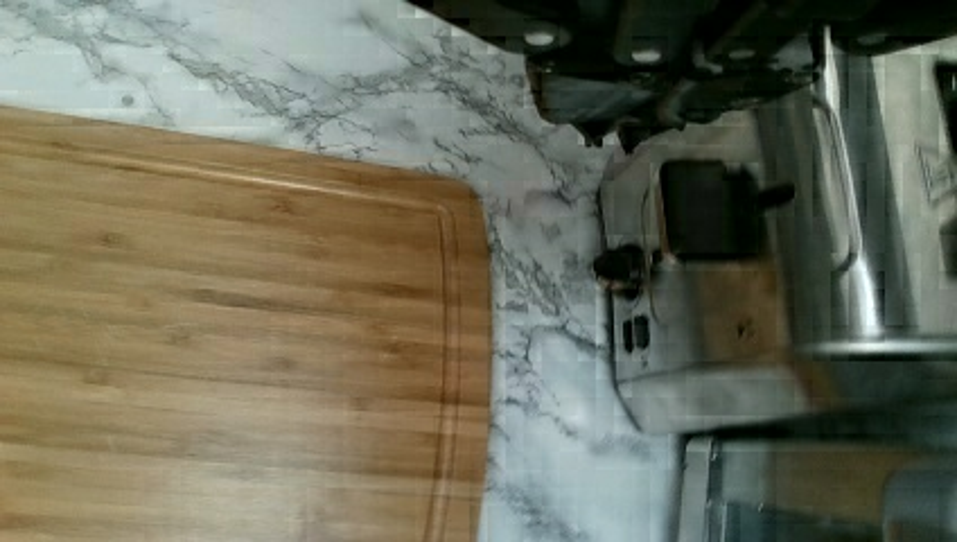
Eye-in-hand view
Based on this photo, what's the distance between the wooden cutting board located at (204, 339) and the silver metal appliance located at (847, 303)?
~27.9 cm.
